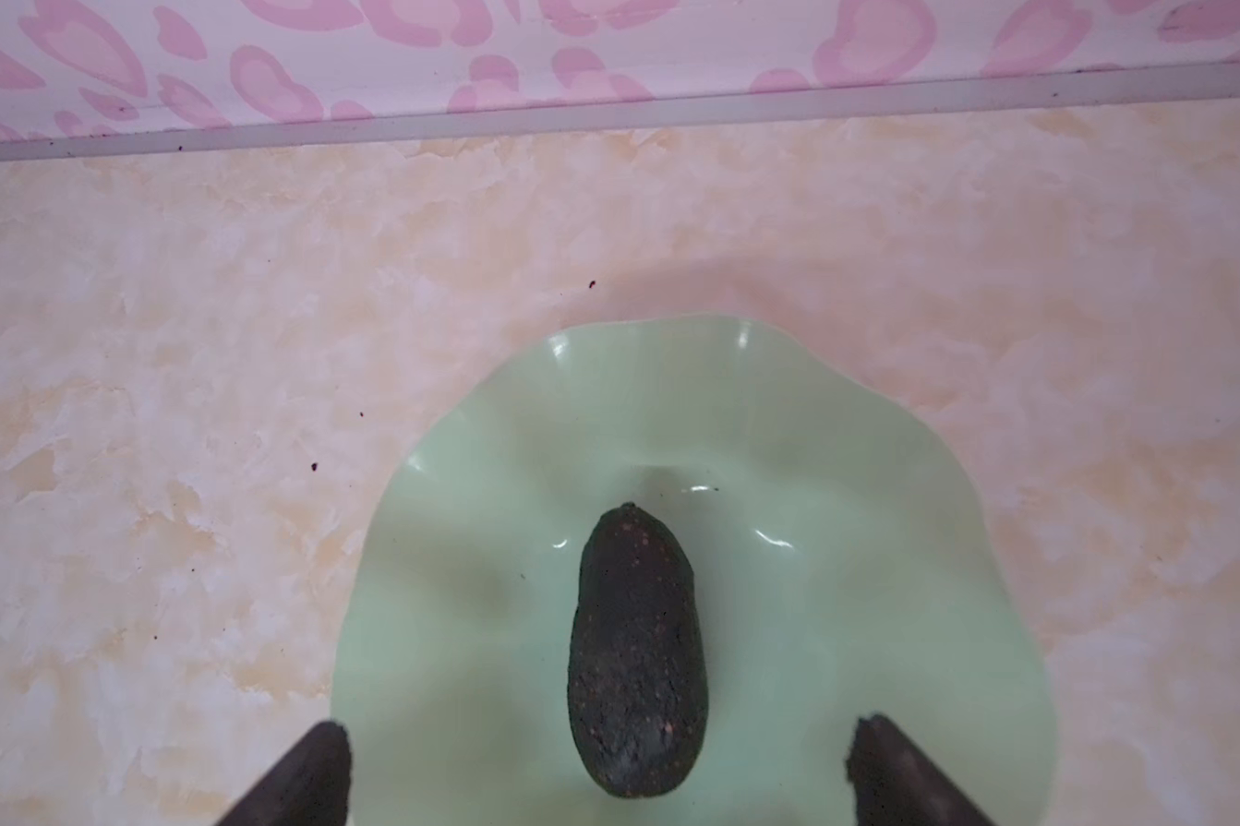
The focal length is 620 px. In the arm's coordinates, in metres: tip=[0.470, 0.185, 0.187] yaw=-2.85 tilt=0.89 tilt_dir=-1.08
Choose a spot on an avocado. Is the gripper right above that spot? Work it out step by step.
Avocado: pixel (640, 696)
Going straight down, the gripper lands at: (678, 712)
Offset right in the image ~ -0.012 m
Offset up in the image ~ 0.005 m
Image right, in the arm's axes = (cos(yaw), sin(yaw)) = (cos(-2.85), sin(-2.85)) = (-0.958, -0.287)
Image up, in the arm's axes = (-sin(yaw), cos(yaw)) = (0.287, -0.958)
Move = offset right * image right + offset up * image up = -0.012 * (-0.958, -0.287) + 0.005 * (0.287, -0.958) = (0.013, -0.001) m
New position = tip + move = (0.470, 0.185) + (0.013, -0.001) = (0.483, 0.184) m
Length of the move = sqrt(0.013**2 + (-0.001)**2) = 0.013 m
Lined up (within 0.02 m)? 0.013 < 0.02, so yes
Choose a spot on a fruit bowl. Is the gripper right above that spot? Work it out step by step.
Fruit bowl: pixel (812, 496)
Going straight down, the gripper lands at: (678, 712)
Offset right in the image ~ 0.054 m
Offset up in the image ~ 0.068 m
Image right, in the arm's axes = (cos(yaw), sin(yaw)) = (cos(-2.85), sin(-2.85)) = (-0.958, -0.287)
Image up, in the arm's axes = (-sin(yaw), cos(yaw)) = (0.287, -0.958)
Move = offset right * image right + offset up * image up = 0.054 * (-0.958, -0.287) + 0.068 * (0.287, -0.958) = (-0.032, -0.081) m
New position = tip + move = (0.470, 0.185) + (-0.032, -0.081) = (0.438, 0.104) m
Length of the move = sqrt((-0.032)**2 + (-0.081)**2) = 0.087 m
Lined up (within 0.02 m)? 0.087 >= 0.02, so no
